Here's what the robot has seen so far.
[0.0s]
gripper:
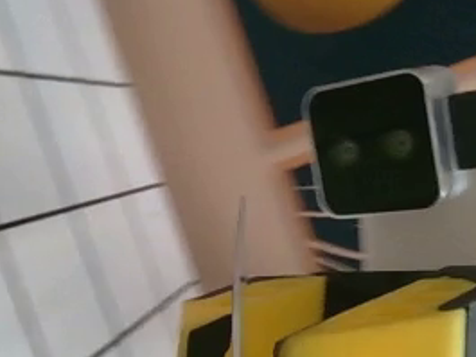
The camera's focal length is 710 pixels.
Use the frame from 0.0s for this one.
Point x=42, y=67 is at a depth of 53.9 centimetres.
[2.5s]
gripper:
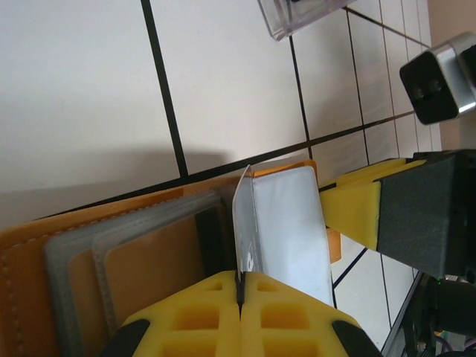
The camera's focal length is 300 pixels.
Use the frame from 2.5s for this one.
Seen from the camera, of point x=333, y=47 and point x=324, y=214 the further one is point x=333, y=47.
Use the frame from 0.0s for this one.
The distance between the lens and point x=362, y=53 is 70.7 centimetres.
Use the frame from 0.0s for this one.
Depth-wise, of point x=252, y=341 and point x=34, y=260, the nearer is point x=252, y=341.
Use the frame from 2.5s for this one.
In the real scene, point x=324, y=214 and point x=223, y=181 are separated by 7.6 centimetres, point to point.
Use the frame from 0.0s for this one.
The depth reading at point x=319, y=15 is 71.5 centimetres.
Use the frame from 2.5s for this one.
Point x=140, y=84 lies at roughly 10.4 centimetres from the camera.
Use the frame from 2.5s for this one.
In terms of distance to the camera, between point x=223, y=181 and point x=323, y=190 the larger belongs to point x=323, y=190.
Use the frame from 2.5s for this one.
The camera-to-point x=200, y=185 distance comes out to 11.2 centimetres.
